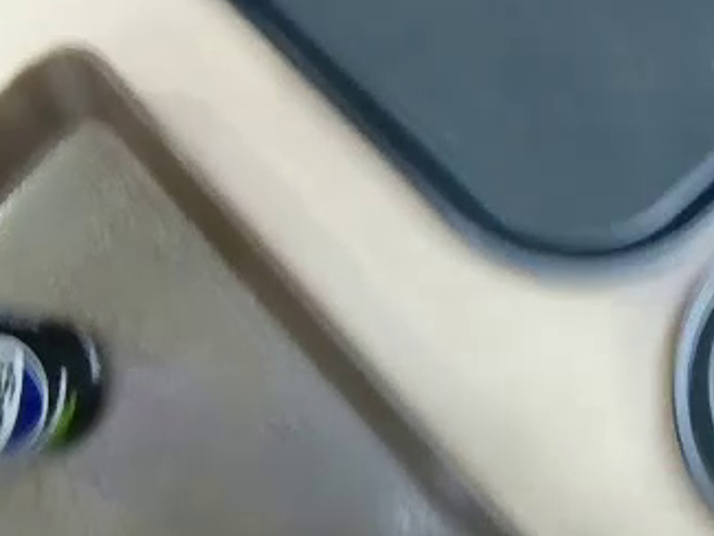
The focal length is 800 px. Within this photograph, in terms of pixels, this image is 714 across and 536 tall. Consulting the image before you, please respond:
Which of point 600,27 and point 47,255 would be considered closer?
point 600,27

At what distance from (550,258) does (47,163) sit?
0.633 ft

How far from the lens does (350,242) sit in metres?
0.27

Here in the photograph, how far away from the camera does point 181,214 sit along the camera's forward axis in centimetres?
28.1

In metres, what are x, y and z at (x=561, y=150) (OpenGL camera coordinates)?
(0.068, 0.040, -0.260)

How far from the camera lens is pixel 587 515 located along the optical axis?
0.24 m

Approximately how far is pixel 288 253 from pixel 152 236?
0.167ft

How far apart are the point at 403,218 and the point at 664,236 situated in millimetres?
87

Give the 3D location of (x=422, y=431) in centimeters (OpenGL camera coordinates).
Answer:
(2.1, -5.2, -25.0)

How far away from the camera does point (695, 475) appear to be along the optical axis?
23.4 cm

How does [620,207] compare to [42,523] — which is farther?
[42,523]

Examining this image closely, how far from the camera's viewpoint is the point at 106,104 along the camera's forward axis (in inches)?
11.49

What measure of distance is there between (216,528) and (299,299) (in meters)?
0.08

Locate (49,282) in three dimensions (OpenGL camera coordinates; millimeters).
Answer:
(-116, -3, -287)

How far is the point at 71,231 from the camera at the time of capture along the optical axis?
289 millimetres

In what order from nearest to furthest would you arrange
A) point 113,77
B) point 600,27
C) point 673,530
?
1. point 673,530
2. point 600,27
3. point 113,77

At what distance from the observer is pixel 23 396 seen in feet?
0.72

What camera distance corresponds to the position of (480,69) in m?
0.27

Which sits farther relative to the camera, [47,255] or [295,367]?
[47,255]

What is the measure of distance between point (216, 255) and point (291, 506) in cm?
9.0

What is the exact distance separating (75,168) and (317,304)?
112 mm

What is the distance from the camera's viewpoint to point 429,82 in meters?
0.27

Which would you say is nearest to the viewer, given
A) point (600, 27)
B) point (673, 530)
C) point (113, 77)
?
point (673, 530)
